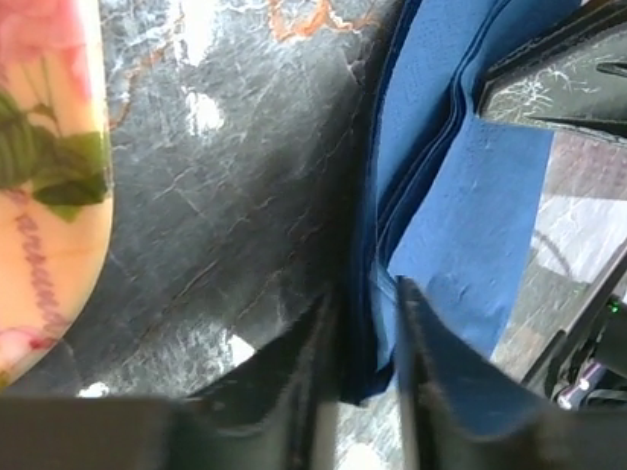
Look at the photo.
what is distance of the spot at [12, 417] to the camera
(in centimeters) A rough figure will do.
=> 4 cm.
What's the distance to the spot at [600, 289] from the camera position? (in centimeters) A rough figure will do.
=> 53 cm.
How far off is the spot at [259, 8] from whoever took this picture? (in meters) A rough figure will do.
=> 0.11 m.
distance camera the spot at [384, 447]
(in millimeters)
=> 249 mm.
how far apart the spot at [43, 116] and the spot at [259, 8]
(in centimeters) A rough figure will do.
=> 5 cm.
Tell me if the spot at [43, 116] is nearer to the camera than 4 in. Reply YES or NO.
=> YES.
